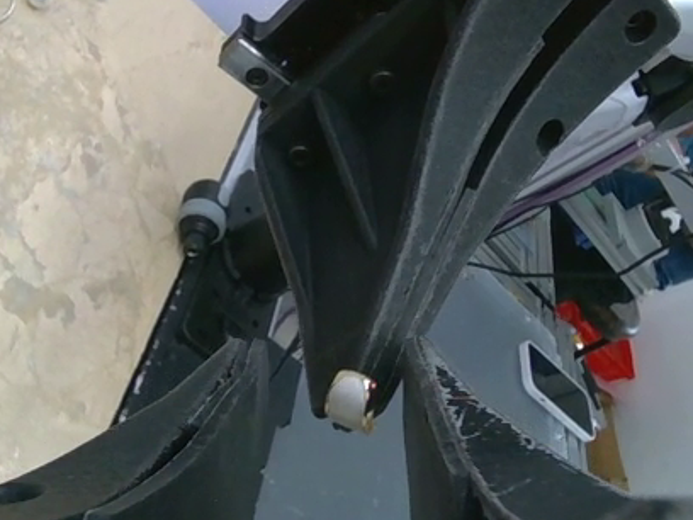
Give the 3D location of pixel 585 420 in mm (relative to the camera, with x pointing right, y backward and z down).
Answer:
(321, -977, 215)

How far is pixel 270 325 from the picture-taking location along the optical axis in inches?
22.85

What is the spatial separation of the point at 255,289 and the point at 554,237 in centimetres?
95.6

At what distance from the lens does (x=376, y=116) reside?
0.18 meters

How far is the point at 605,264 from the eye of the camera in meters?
1.40

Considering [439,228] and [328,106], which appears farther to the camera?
[328,106]

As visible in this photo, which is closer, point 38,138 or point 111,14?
point 38,138

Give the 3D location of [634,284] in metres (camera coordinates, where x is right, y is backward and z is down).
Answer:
(0.560, -1.400, 0.048)

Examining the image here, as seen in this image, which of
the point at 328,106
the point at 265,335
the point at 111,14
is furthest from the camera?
the point at 111,14

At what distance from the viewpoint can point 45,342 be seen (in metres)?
0.44

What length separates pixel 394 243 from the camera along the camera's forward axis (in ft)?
0.51

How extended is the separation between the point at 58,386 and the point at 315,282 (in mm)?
317

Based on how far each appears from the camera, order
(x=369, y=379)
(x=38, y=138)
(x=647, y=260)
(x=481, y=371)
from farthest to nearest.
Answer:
(x=647, y=260), (x=481, y=371), (x=38, y=138), (x=369, y=379)

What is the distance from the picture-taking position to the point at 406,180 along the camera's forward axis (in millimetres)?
156

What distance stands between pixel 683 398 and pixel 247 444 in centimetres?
308.8

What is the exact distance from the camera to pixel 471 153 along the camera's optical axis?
0.523 ft

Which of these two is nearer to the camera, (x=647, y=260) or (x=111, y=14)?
(x=111, y=14)

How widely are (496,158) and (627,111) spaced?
0.36 m

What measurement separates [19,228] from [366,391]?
0.38 m

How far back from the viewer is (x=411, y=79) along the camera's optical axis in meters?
0.18

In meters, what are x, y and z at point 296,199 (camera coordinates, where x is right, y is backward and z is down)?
(-0.013, -0.186, -0.015)

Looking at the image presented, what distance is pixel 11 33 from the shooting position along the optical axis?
52.7 cm

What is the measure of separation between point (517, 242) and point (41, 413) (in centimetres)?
80.4
